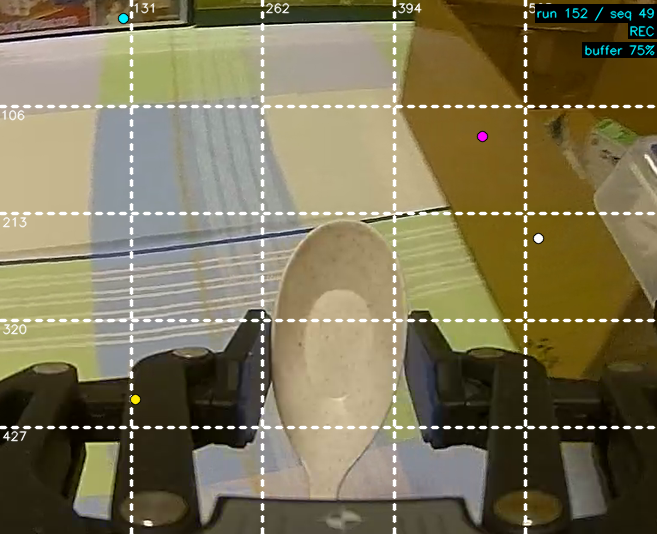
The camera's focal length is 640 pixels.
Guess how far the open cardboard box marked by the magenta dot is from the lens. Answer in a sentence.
Seen from the camera, the open cardboard box marked by the magenta dot lies at a depth of 15.9 inches.
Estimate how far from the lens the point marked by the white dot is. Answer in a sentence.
The distance between the camera and the point marked by the white dot comes out to 13.6 inches.
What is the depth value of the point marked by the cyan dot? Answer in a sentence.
The distance from the camera to the point marked by the cyan dot is 23.9 inches.
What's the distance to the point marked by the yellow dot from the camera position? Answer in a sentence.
The point marked by the yellow dot lies at roughly 3.5 inches from the camera.
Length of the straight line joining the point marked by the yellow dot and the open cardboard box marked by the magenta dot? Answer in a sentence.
Measured point to point, the point marked by the yellow dot and the open cardboard box marked by the magenta dot are 14.0 inches apart.
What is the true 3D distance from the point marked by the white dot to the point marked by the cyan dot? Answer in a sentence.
The distance of the point marked by the white dot from the point marked by the cyan dot is about 19.2 inches.
